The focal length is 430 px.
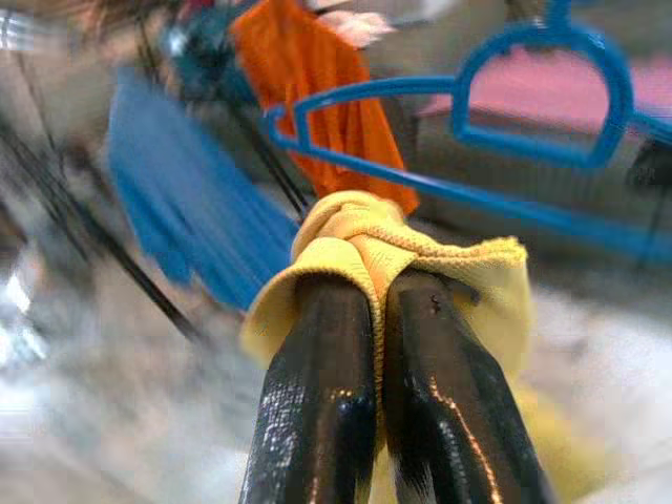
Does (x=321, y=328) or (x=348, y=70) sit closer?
(x=321, y=328)

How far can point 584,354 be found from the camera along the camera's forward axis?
927 millimetres

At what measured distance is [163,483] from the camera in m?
0.897

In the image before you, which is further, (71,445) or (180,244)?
(71,445)

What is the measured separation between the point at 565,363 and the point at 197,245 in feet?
2.628

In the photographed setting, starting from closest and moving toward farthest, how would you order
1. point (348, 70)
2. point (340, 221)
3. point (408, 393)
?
point (408, 393)
point (340, 221)
point (348, 70)

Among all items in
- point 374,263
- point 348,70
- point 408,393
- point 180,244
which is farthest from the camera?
point 348,70

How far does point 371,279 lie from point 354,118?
0.883m

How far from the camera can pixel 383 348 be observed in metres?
0.076

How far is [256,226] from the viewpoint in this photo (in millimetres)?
943

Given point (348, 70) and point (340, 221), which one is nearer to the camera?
point (340, 221)

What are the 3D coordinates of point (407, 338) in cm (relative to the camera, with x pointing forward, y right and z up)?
(6.7, 1.1, -1.4)

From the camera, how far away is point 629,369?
886 millimetres

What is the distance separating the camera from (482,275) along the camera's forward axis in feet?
0.295

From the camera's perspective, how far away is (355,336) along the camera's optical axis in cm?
6.6

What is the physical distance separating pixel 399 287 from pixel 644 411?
3.295ft

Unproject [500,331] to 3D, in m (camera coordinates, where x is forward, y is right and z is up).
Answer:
(0.095, 0.036, -0.018)

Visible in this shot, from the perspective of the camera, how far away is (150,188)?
61.3 cm

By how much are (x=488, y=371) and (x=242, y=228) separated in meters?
0.888

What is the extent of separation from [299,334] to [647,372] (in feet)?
3.485

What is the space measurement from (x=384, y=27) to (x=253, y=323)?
119.3cm

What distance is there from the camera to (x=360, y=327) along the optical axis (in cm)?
6.8

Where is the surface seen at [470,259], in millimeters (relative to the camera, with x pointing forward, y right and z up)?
(89, 28, -2)
